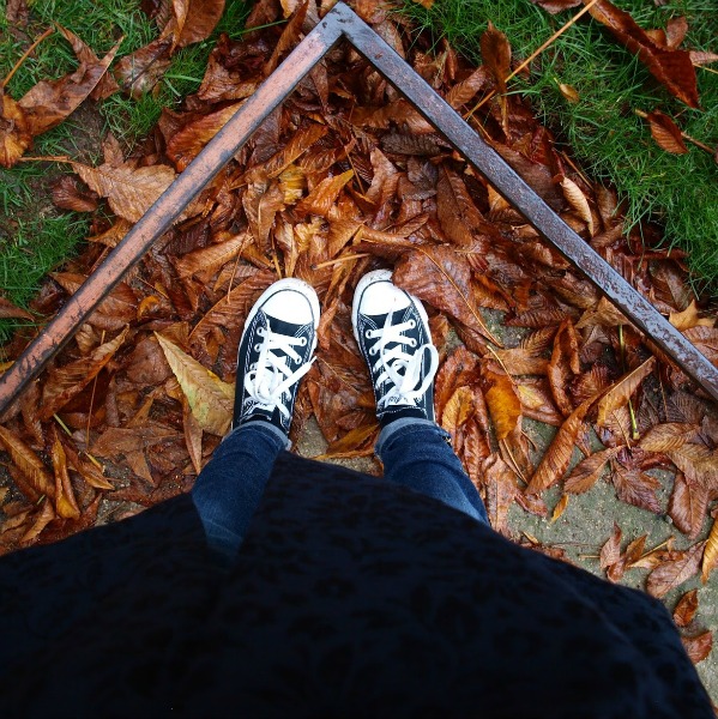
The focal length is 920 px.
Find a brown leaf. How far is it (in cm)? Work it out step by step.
Location: (441, 284)
Endpoints: (406, 253), (500, 342)
Size in the image = √((500 − 406)² + (342 − 253)²) = 129 px
Physical size ≈ 16.1 cm
Distance = focal length × physical size / size in the image = 920 × 16.1 / 129 = 114.8 cm
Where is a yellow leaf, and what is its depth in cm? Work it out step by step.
Location: (200, 388)
Endpoints: (156, 332), (228, 428)
Size in the image = √((228 − 156)² + (428 − 332)²) = 120 px
Physical size ≈ 14.9 cm
Distance = focal length × physical size / size in the image = 920 × 14.9 / 120 = 114.2 cm
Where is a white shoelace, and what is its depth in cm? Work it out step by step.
Location: (275, 370)
Endpoints: (266, 409), (282, 334)
Size in the image = √((282 − 266)² + (409 − 334)²) = 77 px
Physical size ≈ 9.5 cm
Distance = focal length × physical size / size in the image = 920 × 9.5 / 77 = 113.5 cm
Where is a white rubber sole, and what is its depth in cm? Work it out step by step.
Location: (373, 281)
Endpoints: (355, 290), (428, 315)
Size in the image = √((428 − 355)² + (315 − 290)²) = 77 px
Physical size ≈ 9.8 cm
Distance = focal length × physical size / size in the image = 920 × 9.8 / 77 = 117.1 cm
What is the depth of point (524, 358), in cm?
116.5
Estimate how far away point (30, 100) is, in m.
1.108
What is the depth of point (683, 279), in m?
1.168
